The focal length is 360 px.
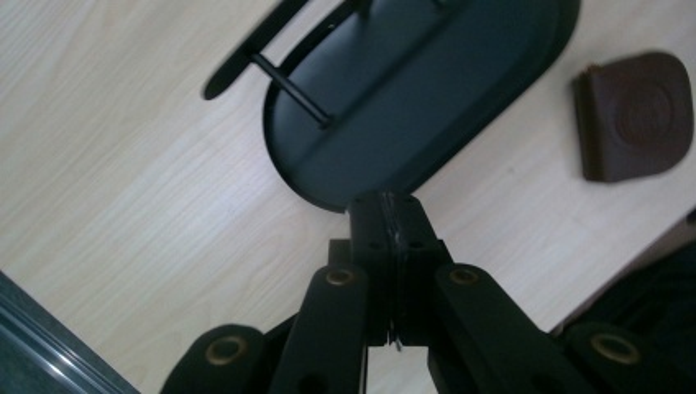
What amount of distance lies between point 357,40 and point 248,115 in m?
0.115

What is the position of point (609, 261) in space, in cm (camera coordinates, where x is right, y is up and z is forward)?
(25.4, -6.3, 34.3)

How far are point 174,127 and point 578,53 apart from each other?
0.366m

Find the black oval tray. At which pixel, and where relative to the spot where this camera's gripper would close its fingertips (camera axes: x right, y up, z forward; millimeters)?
[427,105], offset (61, 89, 203)

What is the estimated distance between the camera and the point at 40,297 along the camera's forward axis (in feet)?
1.073

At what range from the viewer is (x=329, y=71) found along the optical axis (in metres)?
0.309

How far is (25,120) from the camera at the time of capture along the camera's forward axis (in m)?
0.306

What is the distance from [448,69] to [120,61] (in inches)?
11.18

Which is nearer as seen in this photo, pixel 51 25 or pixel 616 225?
pixel 51 25

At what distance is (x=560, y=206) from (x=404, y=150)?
158 millimetres

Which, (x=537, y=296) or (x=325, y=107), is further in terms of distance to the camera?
(x=537, y=296)

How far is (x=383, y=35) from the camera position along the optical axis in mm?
306

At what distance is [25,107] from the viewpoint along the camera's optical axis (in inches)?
12.00

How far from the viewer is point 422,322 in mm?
83

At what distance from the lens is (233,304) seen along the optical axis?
1.098 ft

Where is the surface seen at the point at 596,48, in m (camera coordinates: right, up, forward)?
(0.223, 0.134, 0.318)

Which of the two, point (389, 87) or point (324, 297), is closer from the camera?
point (324, 297)

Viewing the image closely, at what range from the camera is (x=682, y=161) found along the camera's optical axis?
13.11 inches
